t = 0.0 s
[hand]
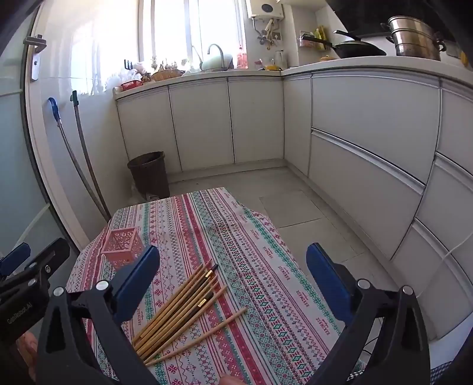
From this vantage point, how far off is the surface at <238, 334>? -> ~24.2 centimetres
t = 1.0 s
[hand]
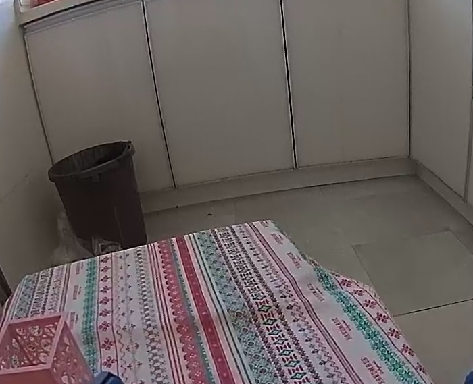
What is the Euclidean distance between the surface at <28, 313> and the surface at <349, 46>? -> ~112.1 centimetres
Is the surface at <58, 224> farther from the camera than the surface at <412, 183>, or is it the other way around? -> the surface at <412, 183>
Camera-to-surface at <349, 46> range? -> ~121.0 centimetres
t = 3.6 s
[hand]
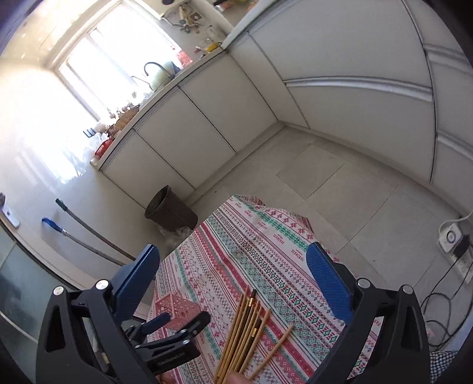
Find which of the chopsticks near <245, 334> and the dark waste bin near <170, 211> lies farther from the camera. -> the dark waste bin
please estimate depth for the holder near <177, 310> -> ~33.8 centimetres
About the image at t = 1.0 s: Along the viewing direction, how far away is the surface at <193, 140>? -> ~131.3 centimetres
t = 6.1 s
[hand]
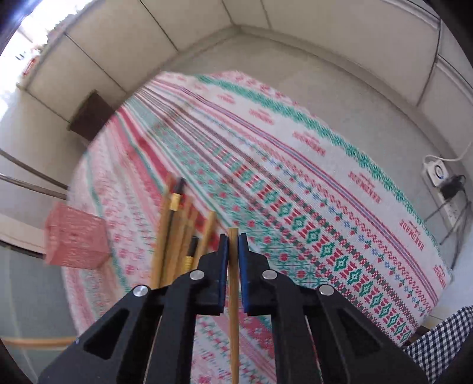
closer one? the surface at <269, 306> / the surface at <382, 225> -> the surface at <269, 306>
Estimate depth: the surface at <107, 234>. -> ~24.0 centimetres
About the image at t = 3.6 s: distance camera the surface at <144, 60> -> ~120.8 centimetres
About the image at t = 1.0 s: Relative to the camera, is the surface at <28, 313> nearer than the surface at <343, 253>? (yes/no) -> yes
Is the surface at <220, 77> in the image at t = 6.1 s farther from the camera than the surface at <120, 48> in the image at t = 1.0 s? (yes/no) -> no
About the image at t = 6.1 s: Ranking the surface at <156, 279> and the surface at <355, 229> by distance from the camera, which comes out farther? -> the surface at <156, 279>
